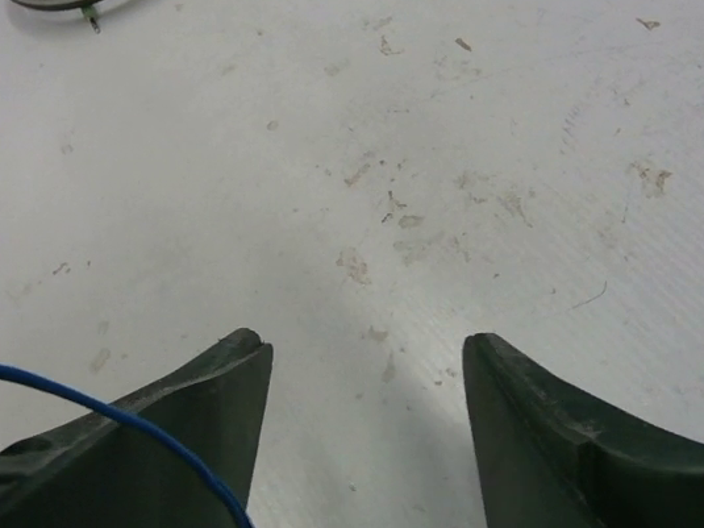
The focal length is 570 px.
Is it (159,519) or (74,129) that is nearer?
(159,519)

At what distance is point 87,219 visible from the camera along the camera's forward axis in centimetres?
30.7

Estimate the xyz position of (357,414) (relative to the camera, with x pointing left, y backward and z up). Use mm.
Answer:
(-2, -222, -58)

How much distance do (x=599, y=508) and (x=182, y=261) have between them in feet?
0.800

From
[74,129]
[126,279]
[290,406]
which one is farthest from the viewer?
[74,129]

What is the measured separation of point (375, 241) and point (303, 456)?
9.7 centimetres

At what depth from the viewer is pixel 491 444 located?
4.65 inches

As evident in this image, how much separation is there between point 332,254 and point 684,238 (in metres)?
0.147

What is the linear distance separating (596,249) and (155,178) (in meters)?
0.223

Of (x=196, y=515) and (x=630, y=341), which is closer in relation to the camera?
(x=196, y=515)

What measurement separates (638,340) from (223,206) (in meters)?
0.198

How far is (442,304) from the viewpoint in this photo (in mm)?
235

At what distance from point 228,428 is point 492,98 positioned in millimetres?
225

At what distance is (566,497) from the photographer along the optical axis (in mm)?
72

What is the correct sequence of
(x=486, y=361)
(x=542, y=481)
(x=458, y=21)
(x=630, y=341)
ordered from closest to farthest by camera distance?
1. (x=542, y=481)
2. (x=486, y=361)
3. (x=630, y=341)
4. (x=458, y=21)

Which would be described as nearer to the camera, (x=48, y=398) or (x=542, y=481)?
(x=542, y=481)

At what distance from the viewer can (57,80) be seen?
37.1cm

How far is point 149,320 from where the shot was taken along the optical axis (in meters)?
0.267

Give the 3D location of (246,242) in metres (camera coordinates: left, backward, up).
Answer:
(0.050, -0.274, 0.010)

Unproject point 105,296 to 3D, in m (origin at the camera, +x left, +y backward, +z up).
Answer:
(0.118, -0.279, -0.016)

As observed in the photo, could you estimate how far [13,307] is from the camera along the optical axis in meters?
0.290

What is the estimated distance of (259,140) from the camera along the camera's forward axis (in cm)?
30.4

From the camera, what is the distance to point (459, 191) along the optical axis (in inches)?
10.22
